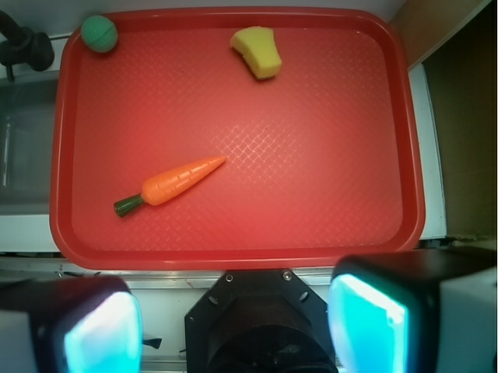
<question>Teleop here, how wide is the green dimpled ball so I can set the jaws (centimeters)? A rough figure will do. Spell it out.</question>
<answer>Four centimetres.</answer>
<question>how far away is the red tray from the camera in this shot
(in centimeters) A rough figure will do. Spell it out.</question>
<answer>Thirty centimetres.</answer>
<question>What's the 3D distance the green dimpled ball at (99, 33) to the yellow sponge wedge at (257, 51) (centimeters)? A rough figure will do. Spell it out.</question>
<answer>Eighteen centimetres.</answer>
